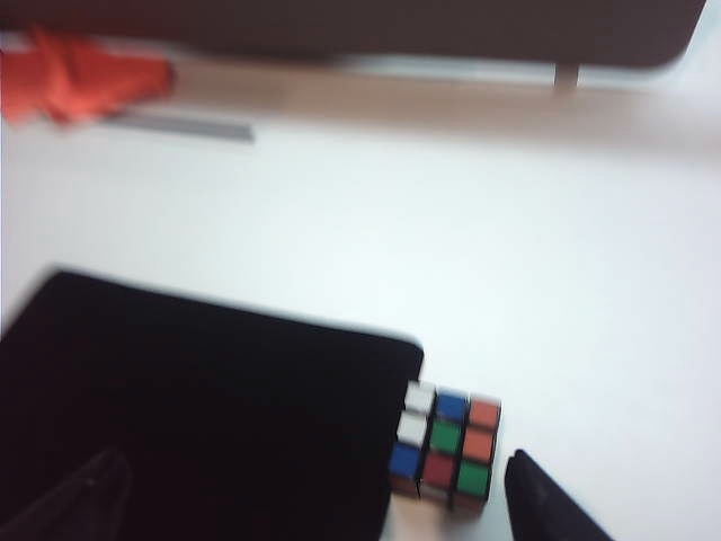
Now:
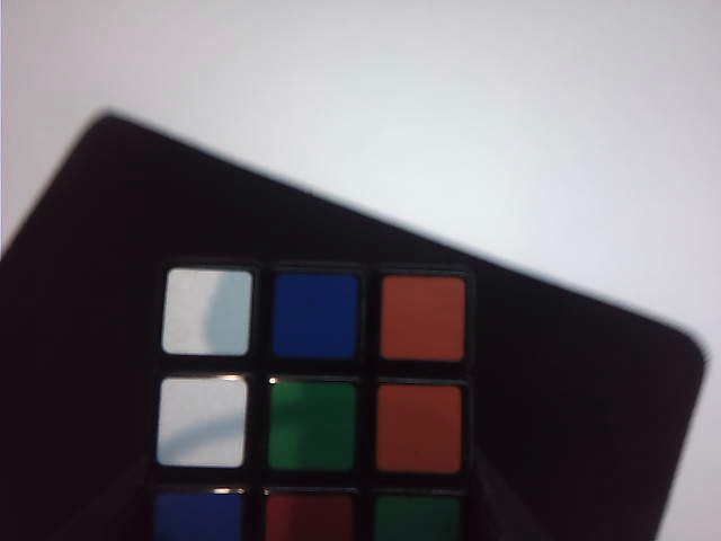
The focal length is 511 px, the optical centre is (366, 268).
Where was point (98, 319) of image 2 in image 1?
[33, 396]
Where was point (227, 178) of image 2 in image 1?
[128, 295]
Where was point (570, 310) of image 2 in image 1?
[344, 335]
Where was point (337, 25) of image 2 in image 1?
[205, 200]
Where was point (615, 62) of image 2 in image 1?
[369, 199]
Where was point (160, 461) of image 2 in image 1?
on the gripper
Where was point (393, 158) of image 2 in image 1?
[238, 268]
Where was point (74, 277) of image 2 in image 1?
[18, 372]
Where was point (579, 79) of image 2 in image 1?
[349, 210]
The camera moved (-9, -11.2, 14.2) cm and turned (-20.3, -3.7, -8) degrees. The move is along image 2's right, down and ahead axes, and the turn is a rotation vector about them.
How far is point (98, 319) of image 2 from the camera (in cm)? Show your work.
Match in image 1: (33, 396)
Lens distortion: small
Corrected for the turn = (33, 396) rotated by (20.3, 3.7, 8) degrees = (80, 168)
Shift in y = 168 - 319 = -151 px
Pixels from centre = 168 - 268 = -100 px
Depth = (focal length * move down - pixels from centre * move ahead) / shift = (511 * (-11.2) - (-100) * 14.2) / (-151) = (-5723.2 - (-1420)) / (-151) = -4303.2 / (-151) = 28.5 cm
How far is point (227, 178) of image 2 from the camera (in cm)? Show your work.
Match in image 1: (128, 295)
Lens distortion: small
Corrected for the turn = (128, 295) rotated by (20.3, 3.7, 8) degrees = (167, 78)
Shift in y = 78 - 178 = -100 px
Pixels from centre = 78 - 268 = -190 px
Depth = (focal length * move down - pixels from centre * move ahead) / shift = (511 * (-11.2) - (-190) * 14.2) / (-100) = (-5723.2 - (-2698)) / (-100) = -3025.2 / (-100) = 30.3 cm
